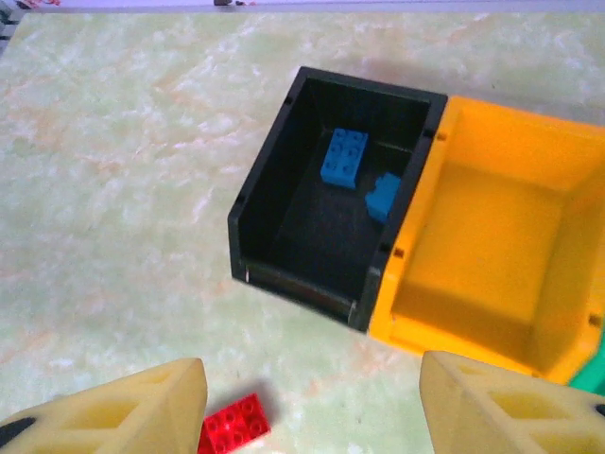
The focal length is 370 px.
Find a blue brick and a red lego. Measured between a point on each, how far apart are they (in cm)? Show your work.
Blue brick: pixel (347, 144), depth ≈ 33.4 cm
Red lego: pixel (240, 423), depth ≈ 28.6 cm
Difference across the image ≈ 24.5 cm
Depth difference = 33.4 − 28.6 = 4.8 cm
Straight-line distance = √(difference across the image² + depth difference²) = √(24.5² + 4.8²) = 25.0 cm
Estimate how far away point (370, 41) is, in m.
0.390
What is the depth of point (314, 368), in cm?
30.4
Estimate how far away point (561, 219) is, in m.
0.292
